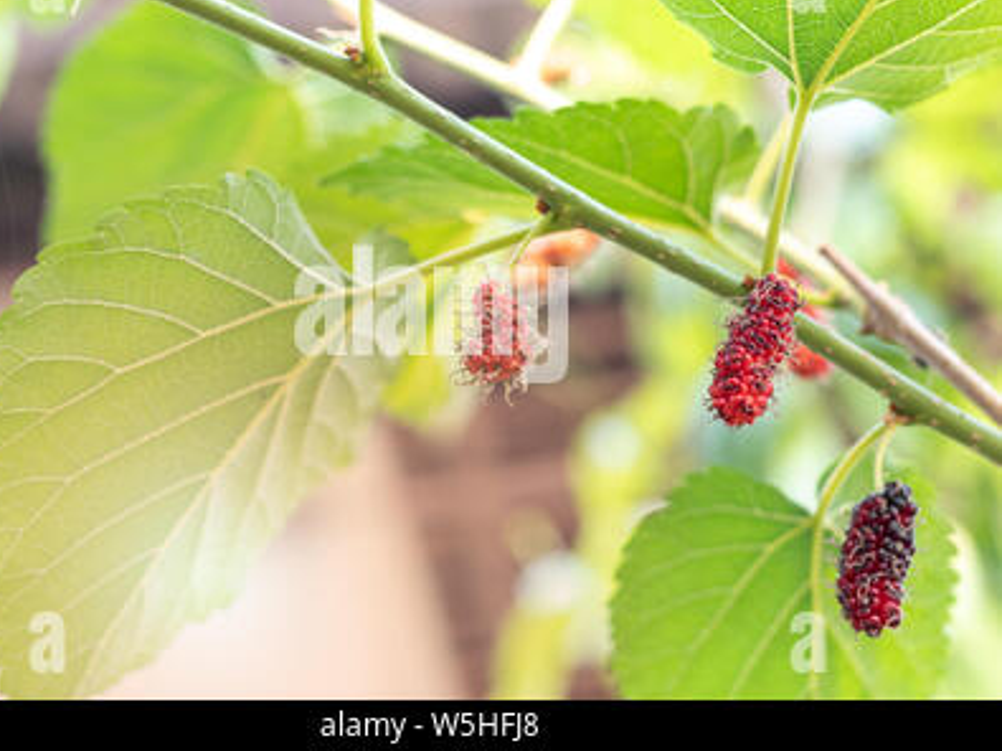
grip width for the leaf stem at x=785, y=181:
0.2 centimetres
longest side of the leaf stem at x=785, y=181:
2.9 centimetres
width across the red mulberry fruit at x=878, y=559:
1.1 centimetres
the red mulberry fruit at x=878, y=559 to the leaf stem at x=785, y=181 dist:
6.2 centimetres
